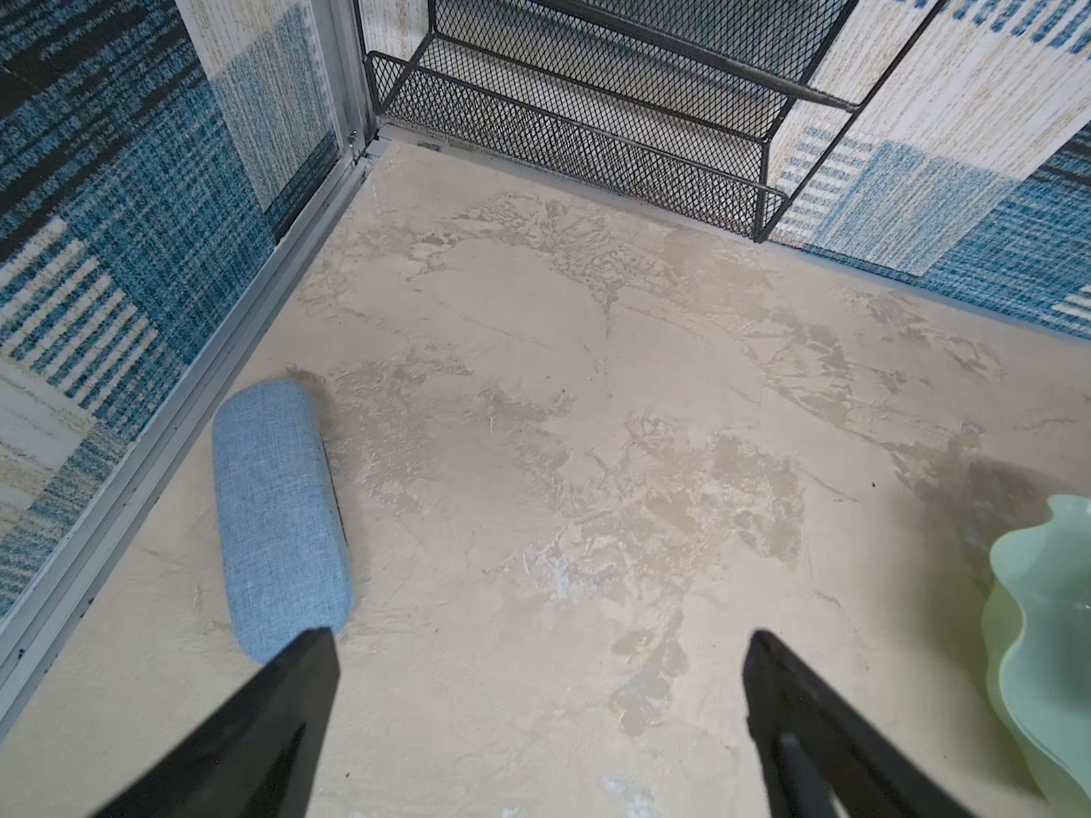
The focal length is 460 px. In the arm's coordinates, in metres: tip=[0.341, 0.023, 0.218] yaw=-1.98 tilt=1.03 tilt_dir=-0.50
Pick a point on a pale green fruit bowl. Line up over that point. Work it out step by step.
Pale green fruit bowl: pixel (1082, 688)
Going straight down, the gripper lands at: (483, 688)
Offset right in the picture ≈ 0.401 m
Offset up in the picture ≈ -0.004 m
Picture right, in the arm's axes = (cos(yaw), sin(yaw)) = (cos(-1.98), sin(-1.98)) = (-0.398, -0.917)
Picture up, in the arm's axes = (-sin(yaw), cos(yaw)) = (0.917, -0.398)
Move = offset right × picture right + offset up × picture up = 0.401 × (-0.398, -0.917) + (-0.004) × (0.917, -0.398) = (-0.163, -0.366) m
Goal = tip + move = (0.341, 0.023) + (-0.163, -0.366) = (0.178, -0.343) m
Distance to move = √((-0.163)² + (-0.366)²) = 0.401 m
Lined up before the move (within 0.02 m)? 0.401 ≥ 0.02, so no
